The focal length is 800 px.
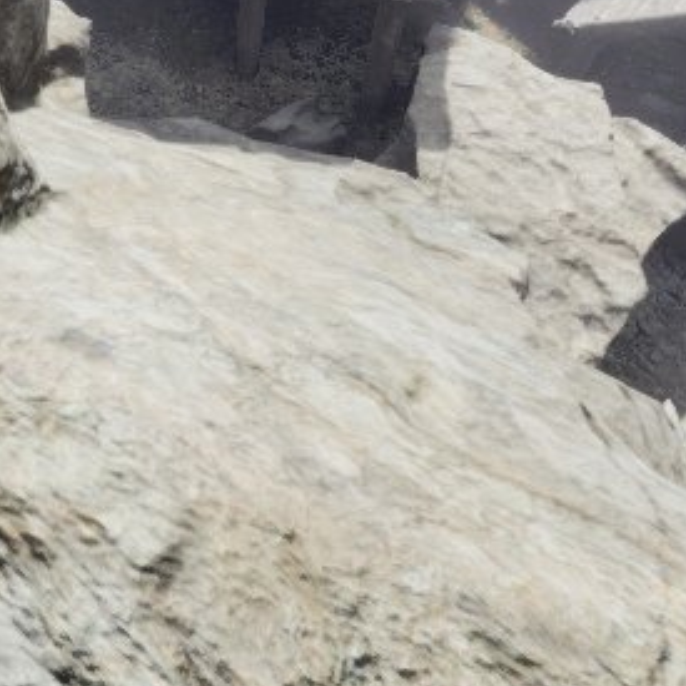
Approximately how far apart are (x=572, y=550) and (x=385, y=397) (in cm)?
70

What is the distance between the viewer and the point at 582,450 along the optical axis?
3121mm

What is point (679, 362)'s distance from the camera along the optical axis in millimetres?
11969

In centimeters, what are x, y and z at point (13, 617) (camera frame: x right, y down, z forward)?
(-79, 64, 197)

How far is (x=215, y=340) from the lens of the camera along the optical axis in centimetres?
282

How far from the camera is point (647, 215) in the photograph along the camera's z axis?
11190 millimetres

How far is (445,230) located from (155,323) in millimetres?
7281

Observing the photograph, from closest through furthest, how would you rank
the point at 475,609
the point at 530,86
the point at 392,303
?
the point at 475,609
the point at 392,303
the point at 530,86

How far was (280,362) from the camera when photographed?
9.30 ft

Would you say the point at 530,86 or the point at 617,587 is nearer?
the point at 617,587

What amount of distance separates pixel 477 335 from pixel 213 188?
164 centimetres

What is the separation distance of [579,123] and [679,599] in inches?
384

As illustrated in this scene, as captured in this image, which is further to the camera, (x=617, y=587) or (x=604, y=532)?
(x=604, y=532)

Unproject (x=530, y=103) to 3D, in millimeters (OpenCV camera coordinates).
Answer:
(2580, -3421, 11422)

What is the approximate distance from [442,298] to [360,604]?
6.55ft

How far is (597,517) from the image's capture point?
2.76 meters

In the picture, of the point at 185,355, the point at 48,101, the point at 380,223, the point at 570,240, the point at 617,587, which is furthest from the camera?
the point at 570,240

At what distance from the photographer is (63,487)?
214cm

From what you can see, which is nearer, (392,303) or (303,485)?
(303,485)

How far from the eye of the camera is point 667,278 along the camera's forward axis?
12.9 meters

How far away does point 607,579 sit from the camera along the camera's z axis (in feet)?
8.18

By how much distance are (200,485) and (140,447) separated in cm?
19

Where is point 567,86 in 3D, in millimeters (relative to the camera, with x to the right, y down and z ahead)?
(3179, -3763, 11754)
